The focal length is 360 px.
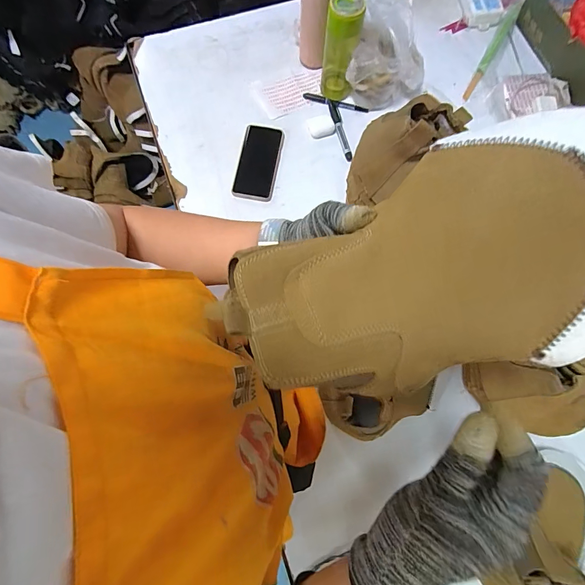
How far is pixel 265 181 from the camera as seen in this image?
2.366 feet

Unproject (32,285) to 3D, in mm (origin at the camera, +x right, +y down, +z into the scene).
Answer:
(-134, -4, 189)

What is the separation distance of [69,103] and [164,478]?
2.088 m

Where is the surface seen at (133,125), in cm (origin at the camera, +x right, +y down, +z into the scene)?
(-60.4, -63.4, 139.6)

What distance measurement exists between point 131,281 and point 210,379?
0.092 meters

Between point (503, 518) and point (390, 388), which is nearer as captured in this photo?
point (503, 518)

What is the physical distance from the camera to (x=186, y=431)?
237mm

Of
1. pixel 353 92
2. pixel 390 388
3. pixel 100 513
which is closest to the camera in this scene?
pixel 100 513

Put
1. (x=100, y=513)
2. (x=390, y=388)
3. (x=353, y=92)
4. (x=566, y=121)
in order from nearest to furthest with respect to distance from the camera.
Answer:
1. (x=100, y=513)
2. (x=566, y=121)
3. (x=390, y=388)
4. (x=353, y=92)

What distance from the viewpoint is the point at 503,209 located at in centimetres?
20.6

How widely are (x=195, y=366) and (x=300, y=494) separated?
1.445 feet

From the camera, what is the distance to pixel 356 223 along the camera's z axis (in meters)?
0.265

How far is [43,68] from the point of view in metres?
1.525

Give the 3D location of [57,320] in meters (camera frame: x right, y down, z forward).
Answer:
(-0.125, 0.015, 0.195)

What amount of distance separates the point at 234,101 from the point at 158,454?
0.791 meters

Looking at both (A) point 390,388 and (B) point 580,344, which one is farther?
(A) point 390,388

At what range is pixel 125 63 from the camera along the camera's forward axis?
4.388 ft

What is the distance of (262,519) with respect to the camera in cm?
26.5

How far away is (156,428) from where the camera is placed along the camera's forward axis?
0.220 metres

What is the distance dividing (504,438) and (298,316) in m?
0.153

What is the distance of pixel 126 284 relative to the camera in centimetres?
25.0

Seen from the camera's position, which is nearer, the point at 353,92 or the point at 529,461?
the point at 529,461

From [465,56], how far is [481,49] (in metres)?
0.038
